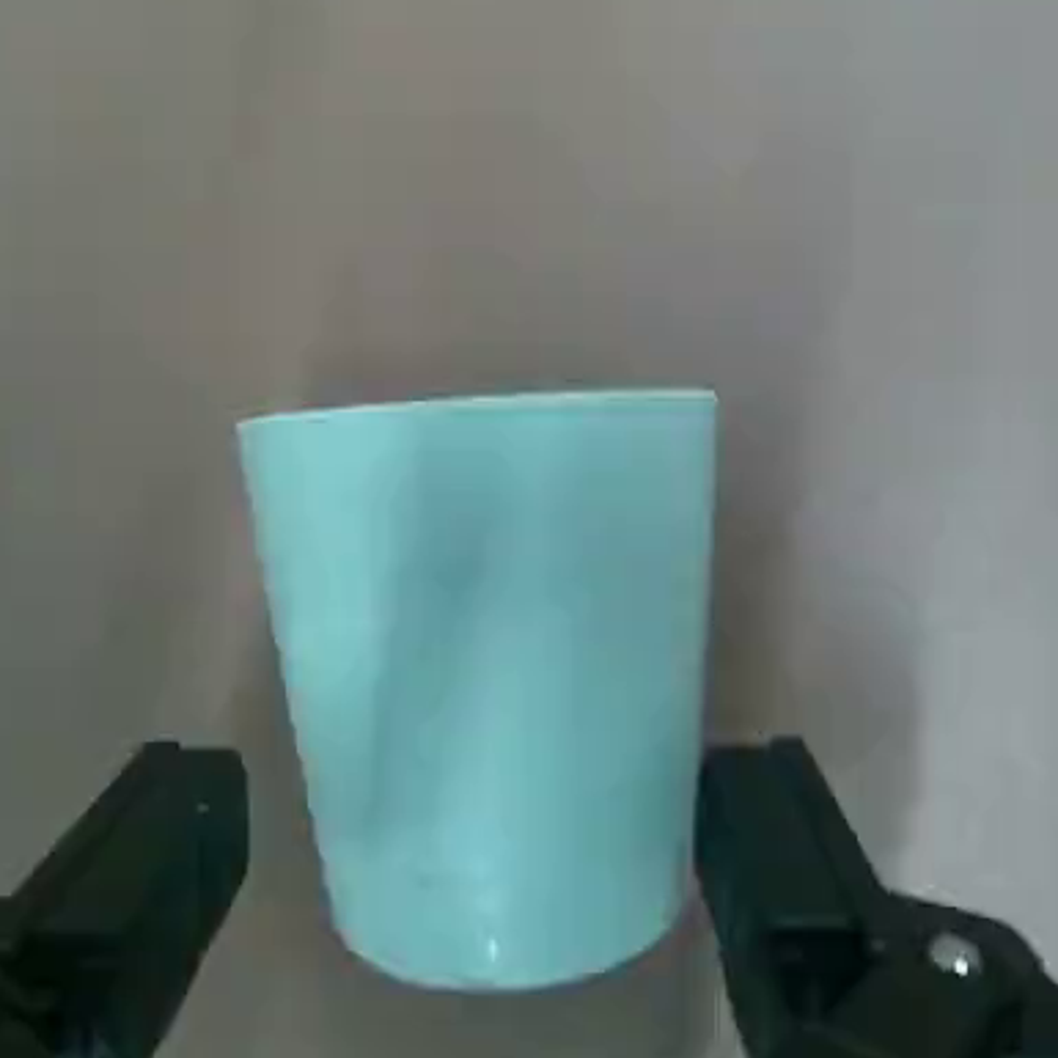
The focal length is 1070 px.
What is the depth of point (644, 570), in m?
0.147
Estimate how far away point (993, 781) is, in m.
0.187
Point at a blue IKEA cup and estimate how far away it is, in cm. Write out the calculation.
Position in the image: (487, 561)
Opposite edges: (476, 400), (514, 987)
Span in the image = √((514 - 476)² + (987 - 400)²) = 588 px
True span ≈ 8.1 cm
Depth = focal length × true span / span in the image = 1070 × 8.1 / 588 = 14.7 cm
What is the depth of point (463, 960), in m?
0.145
